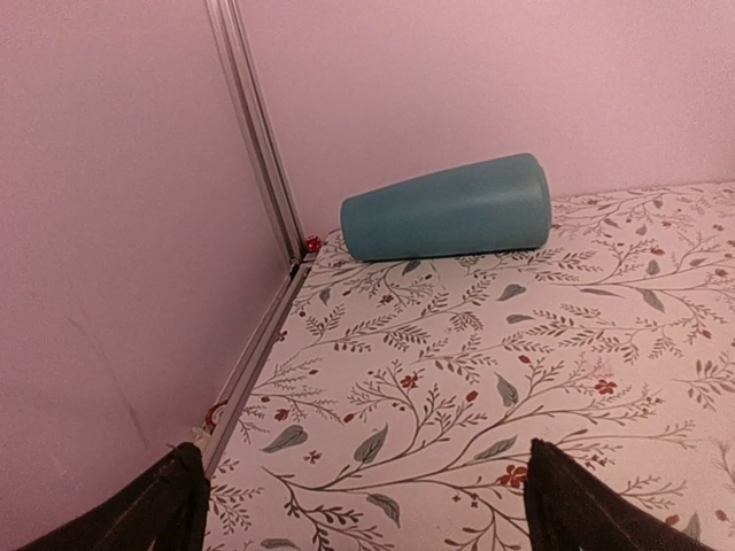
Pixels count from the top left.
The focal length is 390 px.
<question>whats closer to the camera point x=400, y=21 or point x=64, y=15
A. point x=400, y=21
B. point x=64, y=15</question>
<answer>B.</answer>
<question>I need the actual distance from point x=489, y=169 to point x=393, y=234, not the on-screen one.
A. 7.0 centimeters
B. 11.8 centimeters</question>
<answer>B.</answer>
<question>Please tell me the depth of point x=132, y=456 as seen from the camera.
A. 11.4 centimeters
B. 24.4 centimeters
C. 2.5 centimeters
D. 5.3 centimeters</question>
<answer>B.</answer>
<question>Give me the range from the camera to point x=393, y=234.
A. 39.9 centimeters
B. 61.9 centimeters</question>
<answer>A.</answer>
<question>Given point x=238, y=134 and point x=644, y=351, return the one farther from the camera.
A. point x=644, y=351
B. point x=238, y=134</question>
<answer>B.</answer>
